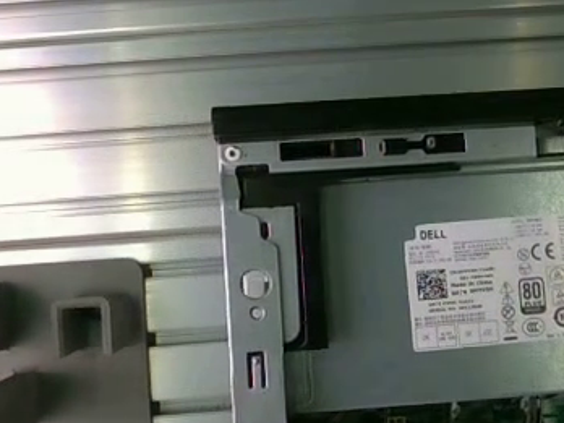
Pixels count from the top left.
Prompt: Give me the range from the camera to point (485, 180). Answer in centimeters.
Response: 21.8 centimetres

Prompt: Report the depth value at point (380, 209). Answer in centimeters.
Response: 21.7 centimetres

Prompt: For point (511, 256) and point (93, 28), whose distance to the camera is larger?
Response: point (93, 28)

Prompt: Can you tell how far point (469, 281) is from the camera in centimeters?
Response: 21.7 centimetres

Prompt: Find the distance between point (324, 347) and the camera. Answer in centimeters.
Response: 20.4 centimetres

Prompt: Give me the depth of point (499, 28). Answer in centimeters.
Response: 38.6 centimetres

